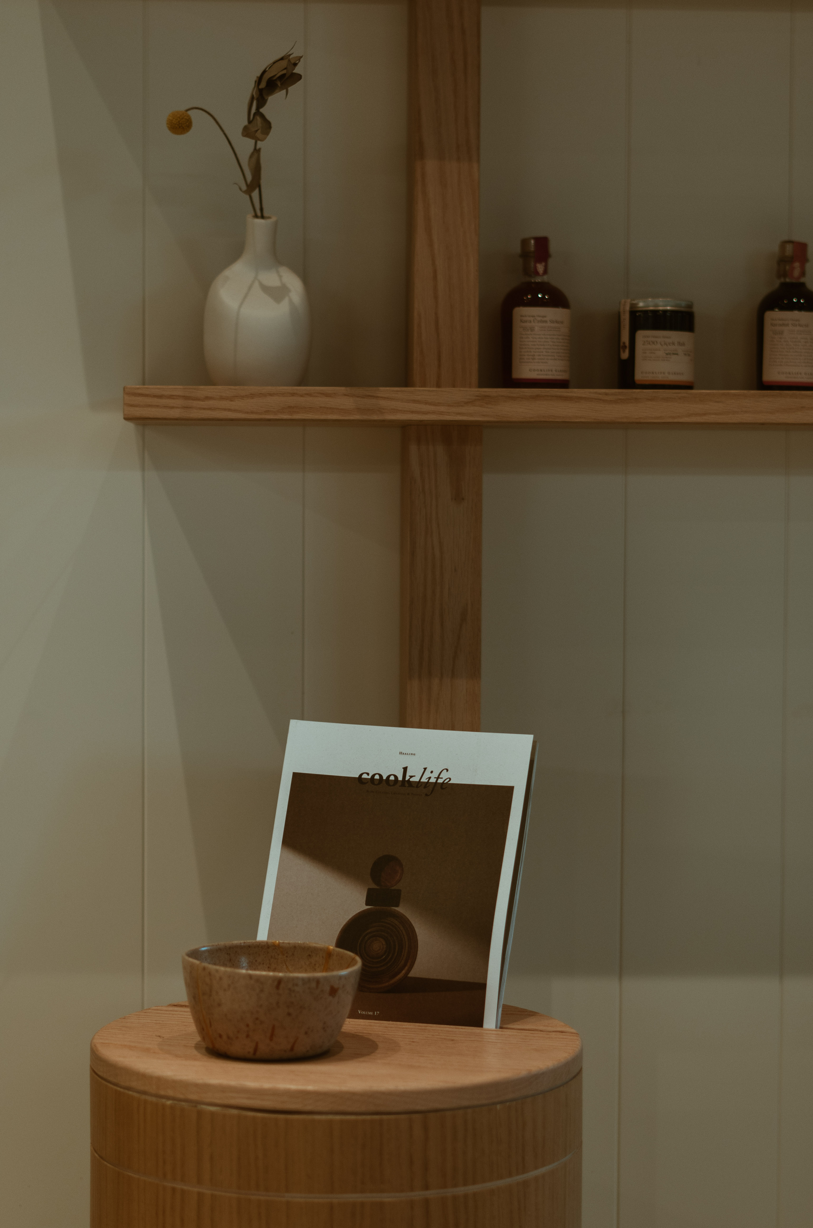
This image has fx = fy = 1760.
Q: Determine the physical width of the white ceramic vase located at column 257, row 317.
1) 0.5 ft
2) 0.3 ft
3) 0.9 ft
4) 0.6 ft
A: 2
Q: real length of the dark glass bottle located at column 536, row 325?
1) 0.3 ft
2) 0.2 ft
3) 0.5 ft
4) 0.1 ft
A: 3
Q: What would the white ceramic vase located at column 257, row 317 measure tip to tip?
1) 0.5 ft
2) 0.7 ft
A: 1
